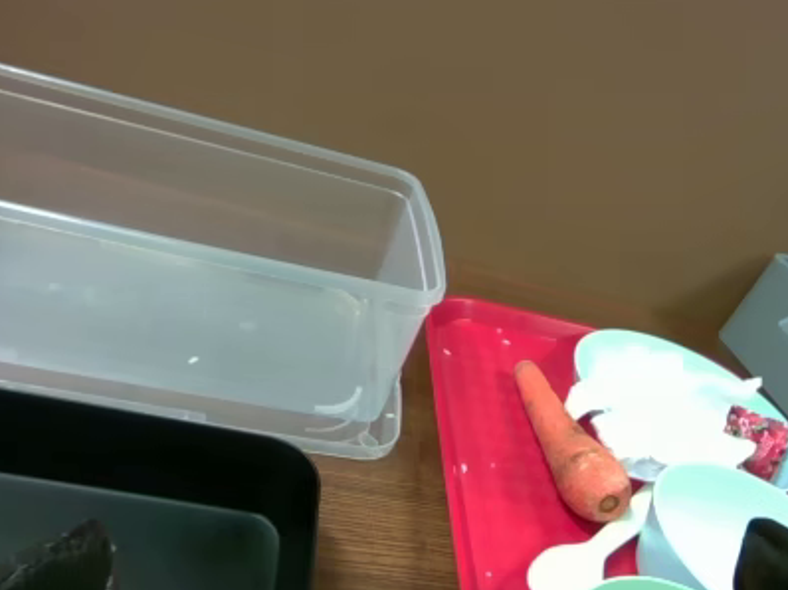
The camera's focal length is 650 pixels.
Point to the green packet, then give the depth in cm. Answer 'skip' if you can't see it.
skip
The red tray at column 493, row 501 — depth? Use cm. Answer in a sentence. Answer 'skip' if you can't see it.
The camera is 35.9 centimetres from the red tray at column 493, row 501.
